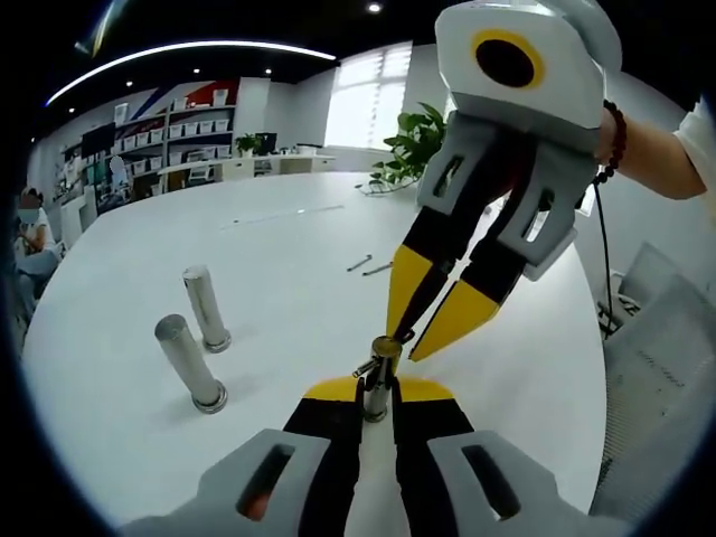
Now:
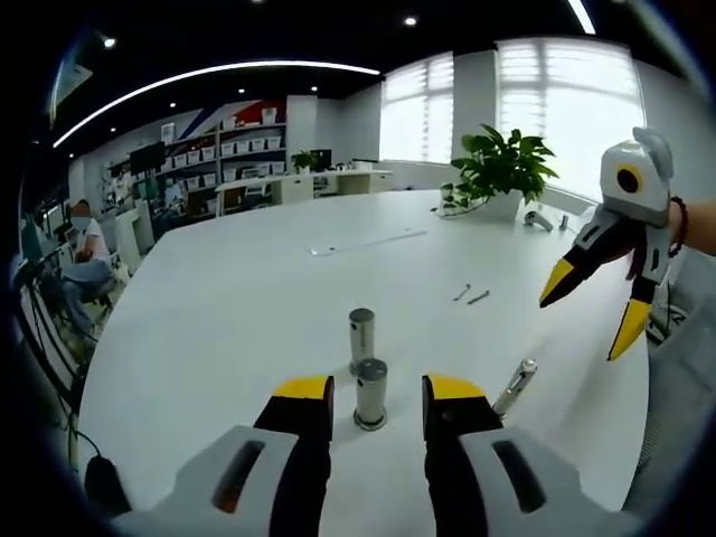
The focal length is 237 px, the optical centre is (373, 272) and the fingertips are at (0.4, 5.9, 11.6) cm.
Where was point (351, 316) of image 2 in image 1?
[184, 274]
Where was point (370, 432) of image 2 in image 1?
[207, 415]
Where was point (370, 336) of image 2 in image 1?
[205, 298]
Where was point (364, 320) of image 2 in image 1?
[193, 279]
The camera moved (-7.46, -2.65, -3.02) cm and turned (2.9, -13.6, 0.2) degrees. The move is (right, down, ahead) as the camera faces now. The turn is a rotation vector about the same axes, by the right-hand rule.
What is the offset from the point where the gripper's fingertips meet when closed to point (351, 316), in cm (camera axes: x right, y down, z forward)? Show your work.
Match in image 1: (184, 274)
Lens distortion: too large to triangulate
Depth by eye ≈ 18.0 cm
Right of the camera = (x - centre x) * depth / focal length = (351 - 373) * 18.0 / 237 = -1.7 cm
Down from the camera = (y - centre y) * depth / focal length = (316 - 272) * 18.0 / 237 = 3.3 cm
Offset = (right, down, depth) - fingertips = (-1.7, 3.3, 18.0) - (0.4, 5.9, 11.6) = (-2.1, -2.6, 6.4) cm
Between the fingers? no
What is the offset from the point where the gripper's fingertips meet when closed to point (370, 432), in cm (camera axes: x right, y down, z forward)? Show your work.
Match in image 1: (207, 415)
Lens distortion: too large to triangulate
Depth by eye ≈ 15.0 cm
Right of the camera ≈ -0.2 cm
Down from the camera ≈ 12.1 cm
Offset = (right, down, depth) - fingertips = (-0.2, 12.1, 15.0) - (0.4, 5.9, 11.6) = (-0.6, 6.2, 3.4) cm
Between the fingers? no
